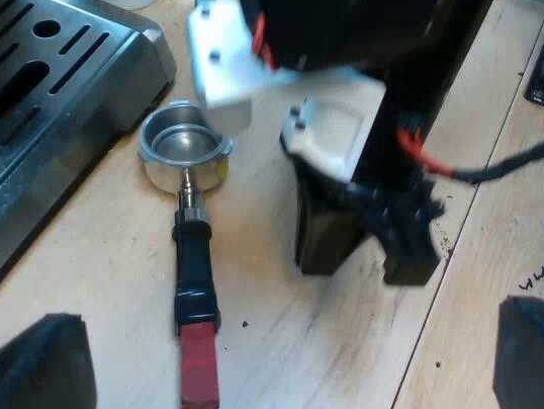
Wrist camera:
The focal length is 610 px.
Distance, the espresso machine at pixel (38,88) to the table at pixel (291,361)?
A. 13.0 cm
B. 80.9 cm
C. 43.9 cm
D. 23.9 cm
D
Do you think the espresso machine at pixel (38,88) or the surface at (425,52) is closer to the camera?
A. the surface at (425,52)
B. the espresso machine at pixel (38,88)
A
How far off is the table at pixel (291,361) from whoever took this picture?
A. 236.3 cm
B. 68.4 cm
C. 36.8 cm
D. 127.2 cm
C
How far does the camera sit from the metal holder at pixel (190,230)?
A. 19.0 cm
B. 38.9 cm
B
Can you tell how far the surface at (398,70) is from the camera?
A. 50.5 cm
B. 13.1 cm
C. 25.7 cm
C
